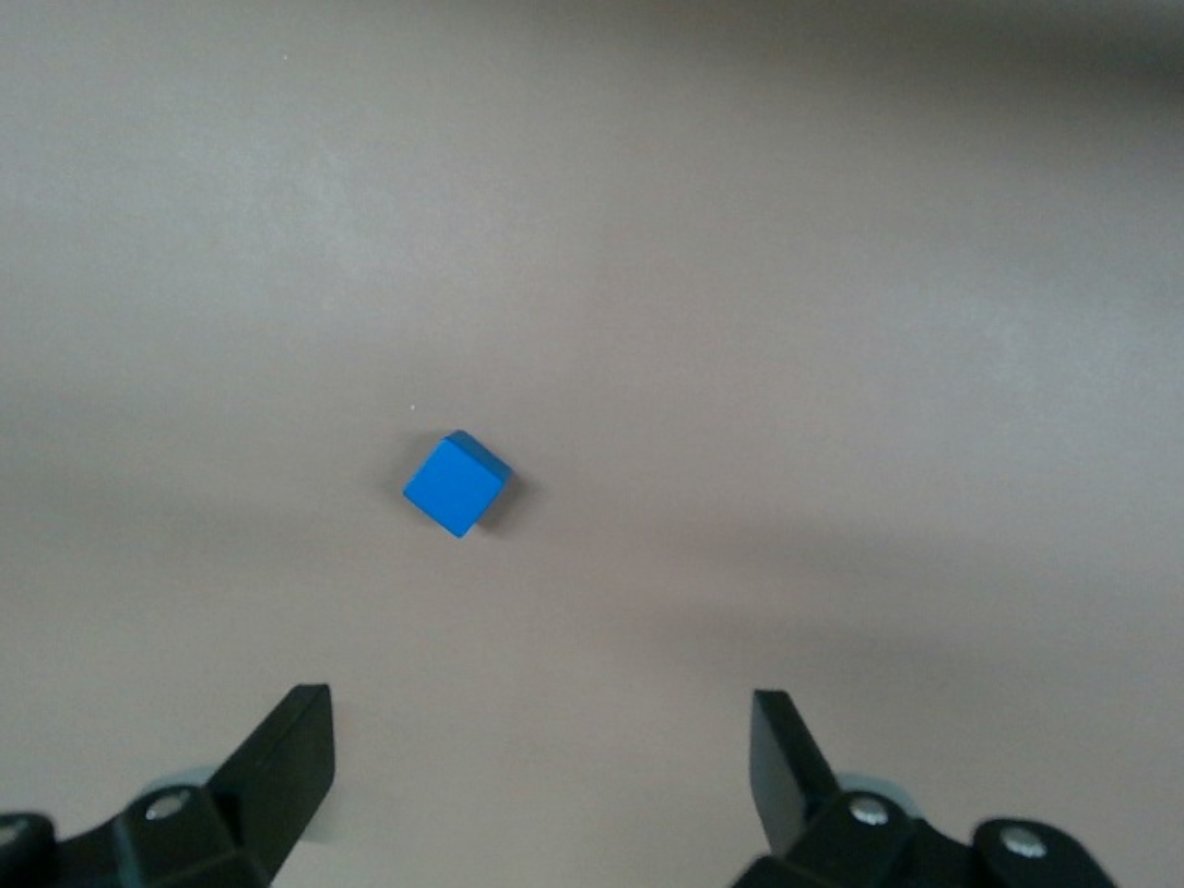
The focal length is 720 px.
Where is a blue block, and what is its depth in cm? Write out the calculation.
Location: (463, 476)
Opposite edges: (431, 515), (484, 449)
Apparent size = √((484 - 431)² + (515 - 449)²) = 85 px
Physical size ≈ 5.7 cm
Depth = focal length · physical size / apparent size = 720 · 5.7 / 85 = 48.3 cm
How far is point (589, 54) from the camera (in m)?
0.478
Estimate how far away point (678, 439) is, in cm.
51.3
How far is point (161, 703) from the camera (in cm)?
54.1
